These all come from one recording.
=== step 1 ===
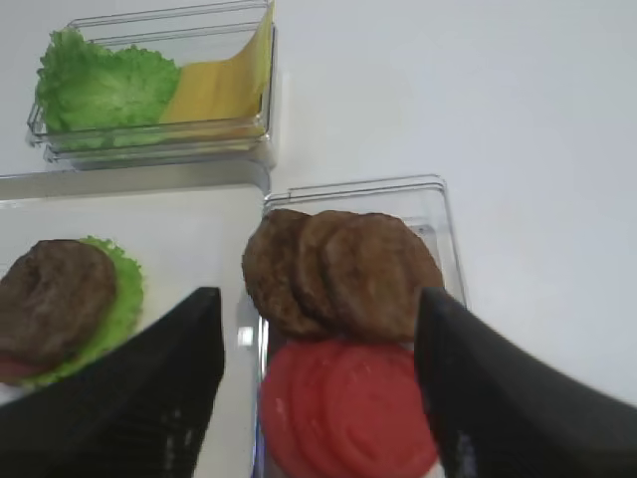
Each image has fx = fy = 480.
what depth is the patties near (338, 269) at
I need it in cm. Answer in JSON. {"answer_cm": 31.0}
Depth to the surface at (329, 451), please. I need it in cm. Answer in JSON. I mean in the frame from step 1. {"answer_cm": 27.6}
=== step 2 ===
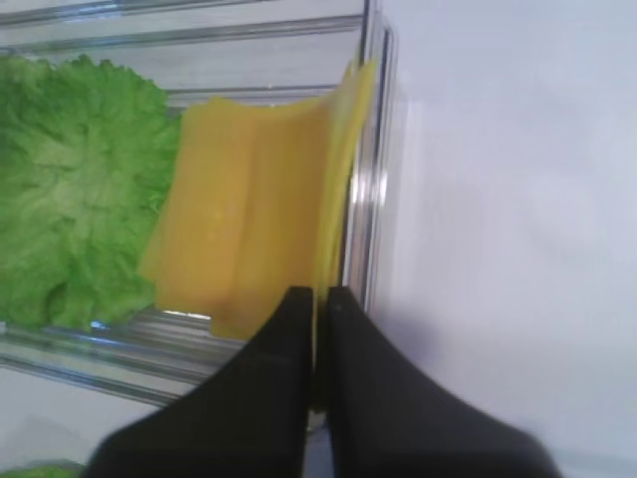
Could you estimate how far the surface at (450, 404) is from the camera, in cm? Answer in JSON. {"answer_cm": 6.7}
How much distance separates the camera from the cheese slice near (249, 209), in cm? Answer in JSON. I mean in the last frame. {"answer_cm": 18.3}
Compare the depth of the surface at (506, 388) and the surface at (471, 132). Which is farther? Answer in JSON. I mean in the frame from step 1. {"answer": "surface at (471, 132)"}
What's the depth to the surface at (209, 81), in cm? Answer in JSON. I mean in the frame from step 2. {"answer_cm": 22.8}
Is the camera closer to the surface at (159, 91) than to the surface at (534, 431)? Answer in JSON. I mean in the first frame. {"answer": false}
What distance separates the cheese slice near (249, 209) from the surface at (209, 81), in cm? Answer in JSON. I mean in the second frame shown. {"answer_cm": 8.0}
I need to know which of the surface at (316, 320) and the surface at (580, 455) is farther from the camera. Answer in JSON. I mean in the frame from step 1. {"answer": "surface at (316, 320)"}
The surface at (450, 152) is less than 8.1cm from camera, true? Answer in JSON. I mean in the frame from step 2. {"answer": false}
